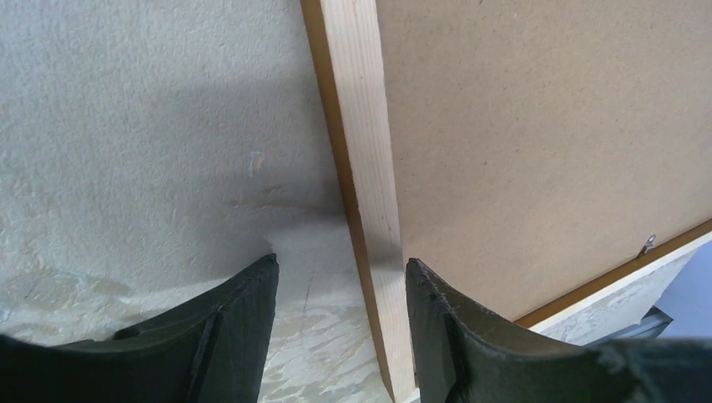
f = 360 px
Point column 628, row 298 is at a depth of 35.8 centimeters.
The vector from point column 386, row 132 to point column 628, row 298 has a length of 36.9 centimeters.
As for point column 409, row 372 and point column 389, row 175, the farther away is point column 409, row 372.
The real-world distance between point column 275, row 226 and point column 579, row 105 is approximately 14.2 centimeters.
The distance between the lens and point column 579, row 105 is 16.0 centimeters.
The camera sees point column 275, row 226 at a depth of 14.1 centimeters.
Looking through the camera, point column 195, row 71 is about 10.1 centimeters away.
